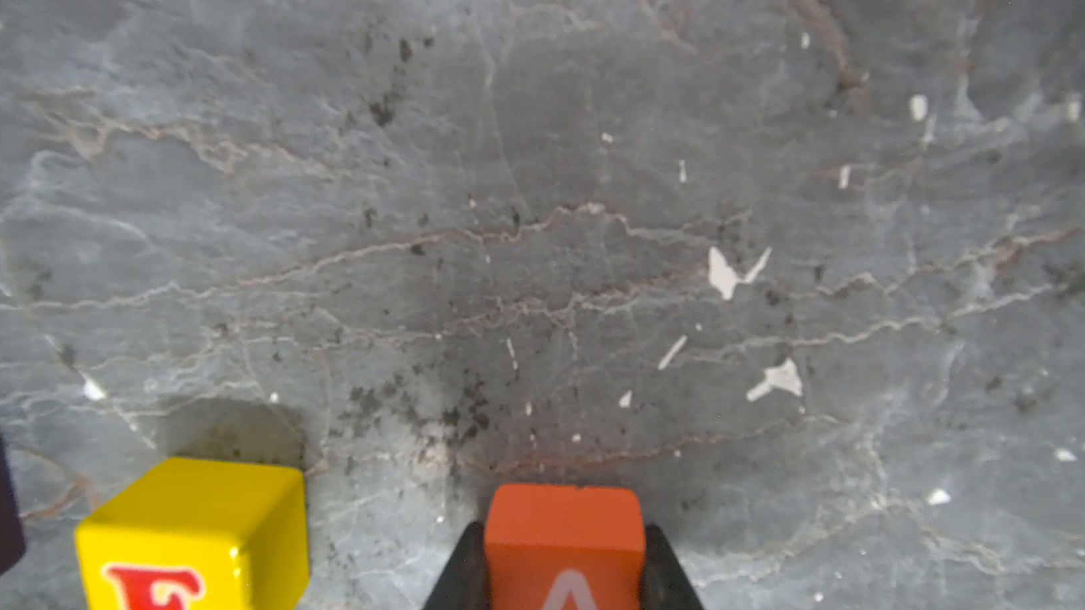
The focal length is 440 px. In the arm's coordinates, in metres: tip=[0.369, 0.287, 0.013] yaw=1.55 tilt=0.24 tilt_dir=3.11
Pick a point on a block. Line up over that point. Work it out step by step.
Block: at (563, 580)
Going straight down, the gripper lands at: (574, 544)
Offset right in the picture ≈ -0.002 m
Offset up in the picture ≈ 0.003 m
Picture right, in the arm's axes = (cos(yaw), sin(yaw)) = (cos(1.55), sin(1.55)) = (0.021, 1.000)
Picture up, in the arm's axes = (-sin(yaw), cos(yaw)) = (-1.000, 0.021)
Move = offset right × picture right + offset up × picture up = -0.002 × (0.021, 1.000) + 0.003 × (-1.000, 0.021) = (-0.003, -0.002) m
Target = tip + move = (0.369, 0.287) + (-0.003, -0.002) = (0.366, 0.285) m
Length of the move = √((-0.003)² + (-0.002)²) = 0.004 m
Lined up to begin with (within 0.02 m)? 0.004 < 0.02, so yes
